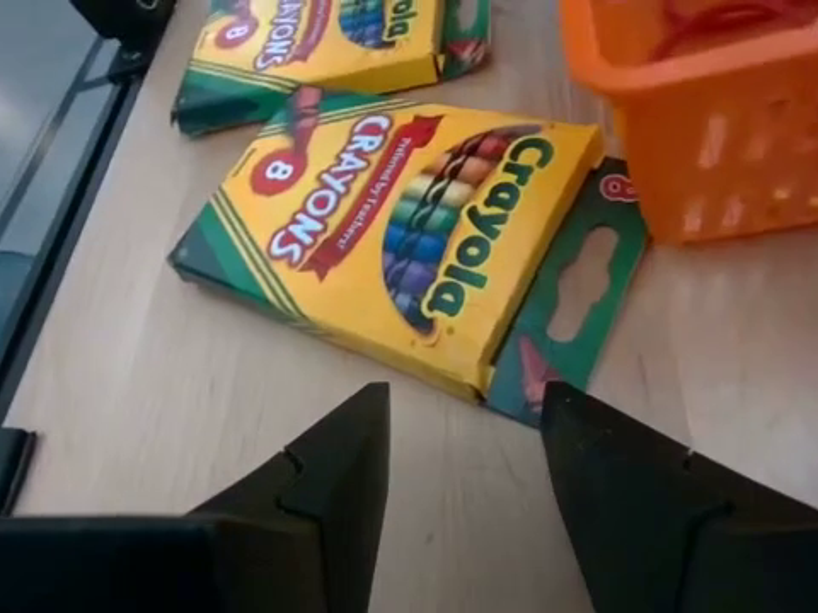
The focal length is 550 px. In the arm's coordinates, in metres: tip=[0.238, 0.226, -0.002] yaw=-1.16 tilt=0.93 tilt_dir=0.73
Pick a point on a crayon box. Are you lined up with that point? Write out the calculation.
Crayon box: pixel (380, 218)
Where the gripper would land, going straight down: (473, 411)
Offset right in the picture ≈ -0.019 m
Offset up in the picture ≈ 0.051 m
Picture right, in the arm's axes = (cos(yaw), sin(yaw)) = (cos(-1.16), sin(-1.16)) = (0.399, -0.917)
Picture up, in the arm's axes = (-sin(yaw), cos(yaw)) = (0.917, 0.399)
Move = offset right · picture right + offset up · picture up = -0.019 · (0.399, -0.917) + 0.051 · (0.917, 0.399) = (0.039, 0.038) m
Target = tip + move = (0.238, 0.226) + (0.039, 0.038) = (0.277, 0.264) m
Length of the move = √(0.039² + 0.038²) = 0.054 m
Lined up (within 0.02 m)? 0.054 ≥ 0.02, so no
